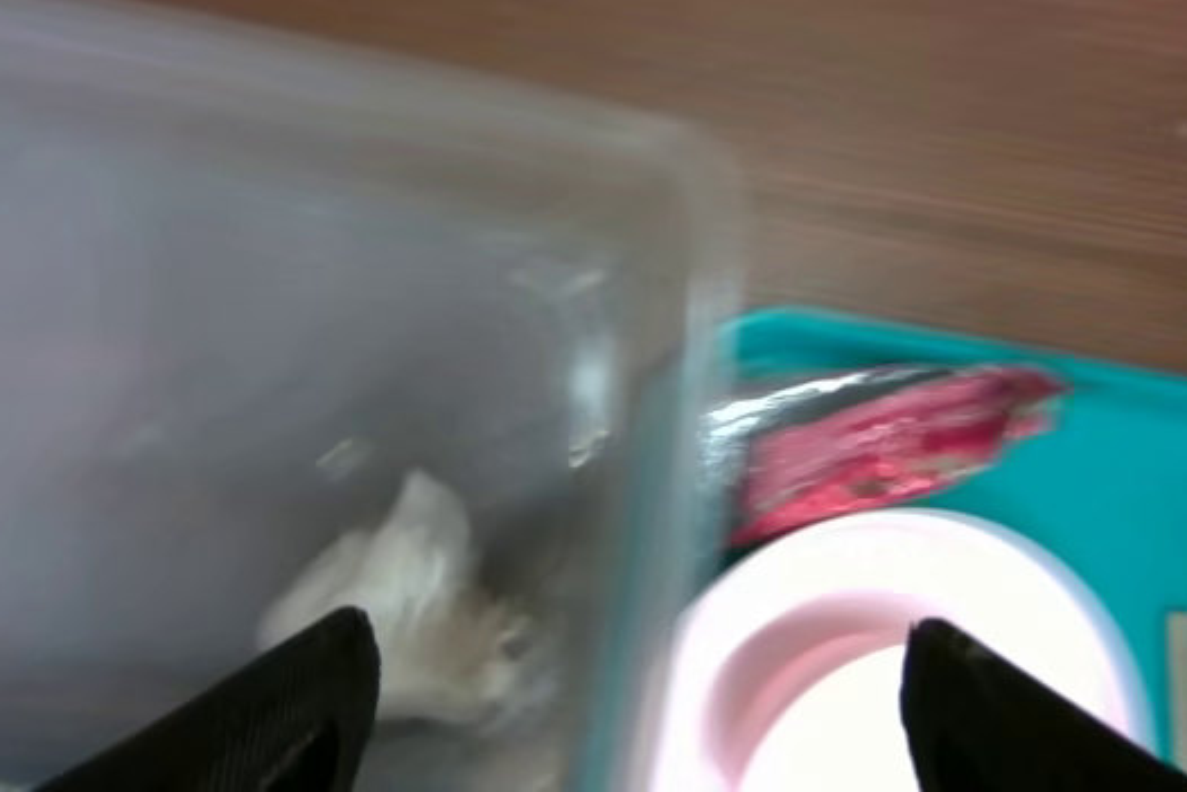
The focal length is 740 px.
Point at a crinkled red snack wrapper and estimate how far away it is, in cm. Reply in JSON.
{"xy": [833, 445], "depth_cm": 24.2}
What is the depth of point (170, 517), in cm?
24.1
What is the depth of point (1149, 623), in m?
0.283
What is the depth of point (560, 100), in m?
0.261
